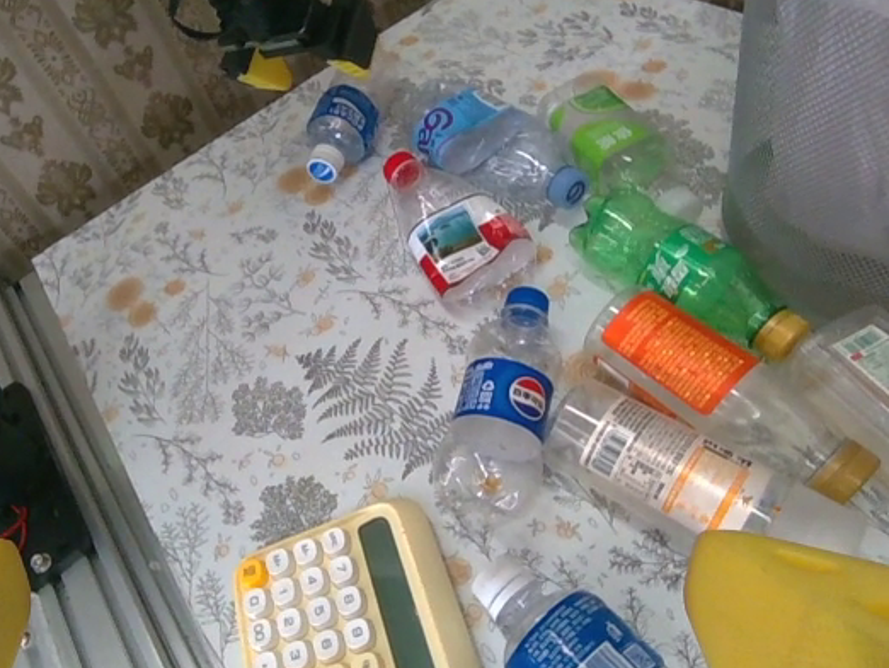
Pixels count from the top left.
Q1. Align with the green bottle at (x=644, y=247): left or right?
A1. Right.

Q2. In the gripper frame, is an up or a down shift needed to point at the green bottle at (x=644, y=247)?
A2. Down.

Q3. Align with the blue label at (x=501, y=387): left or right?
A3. Right.

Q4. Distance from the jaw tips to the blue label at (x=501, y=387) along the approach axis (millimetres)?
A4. 273 millimetres.

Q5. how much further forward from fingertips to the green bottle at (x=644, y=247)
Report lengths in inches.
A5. 13.6 inches.

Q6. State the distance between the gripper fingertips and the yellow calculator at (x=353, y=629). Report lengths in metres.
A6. 0.311 metres.

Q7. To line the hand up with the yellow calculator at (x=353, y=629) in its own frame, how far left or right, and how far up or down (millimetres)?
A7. Right by 3 millimetres, down by 245 millimetres.

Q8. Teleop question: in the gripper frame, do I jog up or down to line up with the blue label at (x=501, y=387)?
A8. Down.

